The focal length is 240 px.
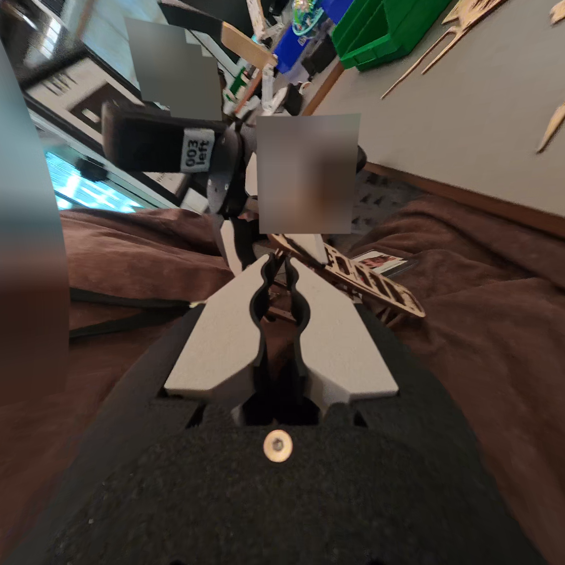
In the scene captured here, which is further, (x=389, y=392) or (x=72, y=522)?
(x=389, y=392)

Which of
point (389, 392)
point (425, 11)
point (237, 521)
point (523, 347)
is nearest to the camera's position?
point (237, 521)

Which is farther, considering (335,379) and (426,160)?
(426,160)

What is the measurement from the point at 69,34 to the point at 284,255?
198.67 inches

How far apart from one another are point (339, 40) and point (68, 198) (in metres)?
5.084

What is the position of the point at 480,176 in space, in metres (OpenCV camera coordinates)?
(0.202, -0.108, 0.242)

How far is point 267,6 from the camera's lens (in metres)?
2.803

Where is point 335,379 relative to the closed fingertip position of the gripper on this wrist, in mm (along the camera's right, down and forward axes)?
(16, 43, -86)

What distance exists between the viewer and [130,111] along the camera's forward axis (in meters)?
0.156

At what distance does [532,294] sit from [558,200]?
0.079m

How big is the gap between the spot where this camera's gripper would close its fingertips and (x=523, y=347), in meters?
0.172

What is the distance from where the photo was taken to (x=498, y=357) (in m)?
0.161

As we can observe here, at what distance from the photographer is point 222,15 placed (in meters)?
2.733

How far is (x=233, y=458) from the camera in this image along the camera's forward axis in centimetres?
4.8

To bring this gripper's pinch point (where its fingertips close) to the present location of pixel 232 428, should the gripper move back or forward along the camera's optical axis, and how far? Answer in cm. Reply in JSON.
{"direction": "back", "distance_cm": 10.0}

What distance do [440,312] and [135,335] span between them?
0.264 m

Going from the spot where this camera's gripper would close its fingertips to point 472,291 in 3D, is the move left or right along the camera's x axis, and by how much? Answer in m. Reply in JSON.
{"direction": "right", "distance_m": 0.151}

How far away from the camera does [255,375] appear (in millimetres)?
71

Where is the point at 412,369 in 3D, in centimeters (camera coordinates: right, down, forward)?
(3.8, 2.6, 7.0)

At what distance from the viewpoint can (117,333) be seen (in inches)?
8.72

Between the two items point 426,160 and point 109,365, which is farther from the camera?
point 426,160

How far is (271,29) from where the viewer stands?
74.33 inches

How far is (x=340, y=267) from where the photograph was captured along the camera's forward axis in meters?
0.161

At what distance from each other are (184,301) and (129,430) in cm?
20.2

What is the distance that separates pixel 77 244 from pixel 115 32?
5.514m

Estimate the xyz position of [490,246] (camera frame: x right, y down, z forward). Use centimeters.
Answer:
(20.0, -3.5, 22.9)

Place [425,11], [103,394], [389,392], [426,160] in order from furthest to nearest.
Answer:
1. [425,11]
2. [426,160]
3. [103,394]
4. [389,392]
